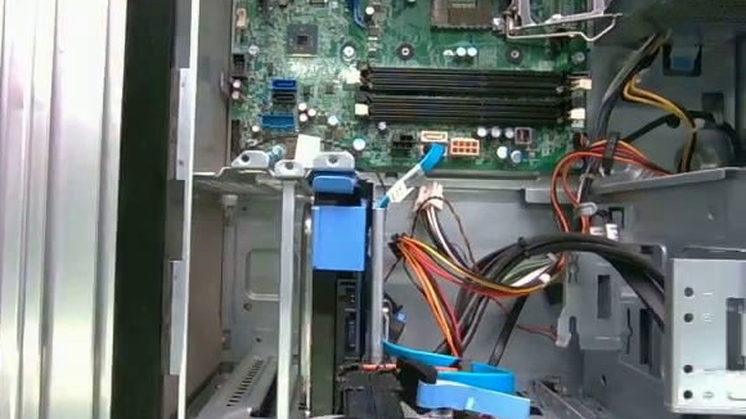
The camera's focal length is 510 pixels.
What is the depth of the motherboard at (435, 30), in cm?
34.2
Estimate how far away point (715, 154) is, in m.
0.346
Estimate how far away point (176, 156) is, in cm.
20.0
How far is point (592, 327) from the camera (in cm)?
29.9
